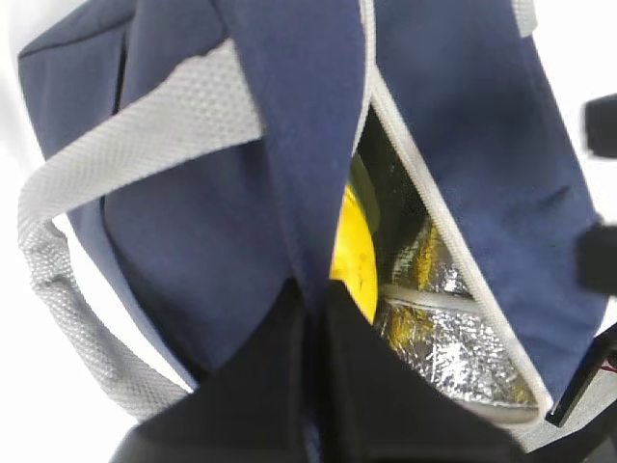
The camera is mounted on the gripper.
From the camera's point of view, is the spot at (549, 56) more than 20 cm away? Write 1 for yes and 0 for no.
1
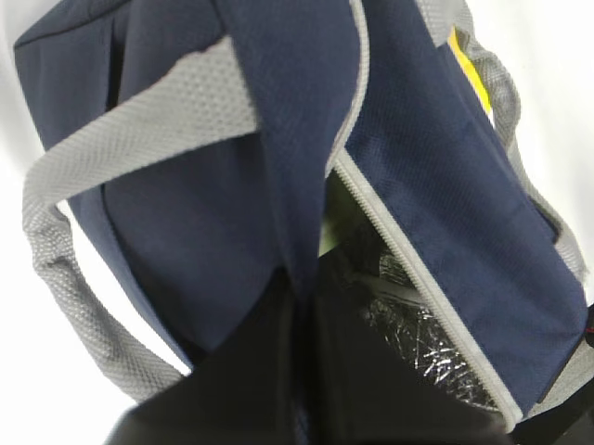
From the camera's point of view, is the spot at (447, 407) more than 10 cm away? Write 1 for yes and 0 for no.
0
